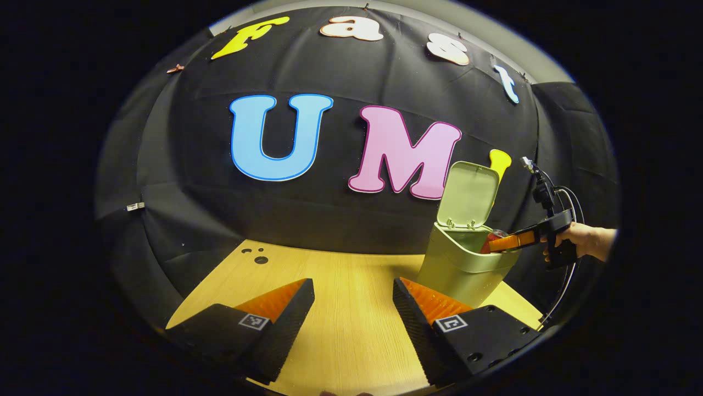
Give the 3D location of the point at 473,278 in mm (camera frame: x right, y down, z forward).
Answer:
(239, 170, 256)

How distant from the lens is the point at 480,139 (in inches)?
18.78

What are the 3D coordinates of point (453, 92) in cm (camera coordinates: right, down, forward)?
(35.3, -43.6, 42.0)

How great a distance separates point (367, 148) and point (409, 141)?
13.1 centimetres

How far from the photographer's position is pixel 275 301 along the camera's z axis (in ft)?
0.304

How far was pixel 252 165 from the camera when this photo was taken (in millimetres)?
442

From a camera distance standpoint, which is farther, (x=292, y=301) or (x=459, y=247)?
(x=459, y=247)

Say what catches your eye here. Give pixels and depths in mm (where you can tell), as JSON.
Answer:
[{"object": "wooden table", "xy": [340, 330], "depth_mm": 308}, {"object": "red pop can", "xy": [494, 237]}, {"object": "pale green bin", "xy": [467, 270], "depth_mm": 257}]

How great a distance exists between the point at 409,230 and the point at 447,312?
1.844 ft

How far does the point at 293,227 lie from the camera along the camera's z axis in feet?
1.926

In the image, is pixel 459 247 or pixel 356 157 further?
pixel 356 157

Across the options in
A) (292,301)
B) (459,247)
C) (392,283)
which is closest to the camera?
(292,301)

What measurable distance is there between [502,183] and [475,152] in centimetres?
26.0

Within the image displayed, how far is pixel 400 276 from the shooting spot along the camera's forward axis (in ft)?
1.808

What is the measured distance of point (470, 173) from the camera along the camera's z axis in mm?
388

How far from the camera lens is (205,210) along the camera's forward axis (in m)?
0.488

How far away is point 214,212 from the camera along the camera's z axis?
1.639ft

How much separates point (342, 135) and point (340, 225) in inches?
12.74
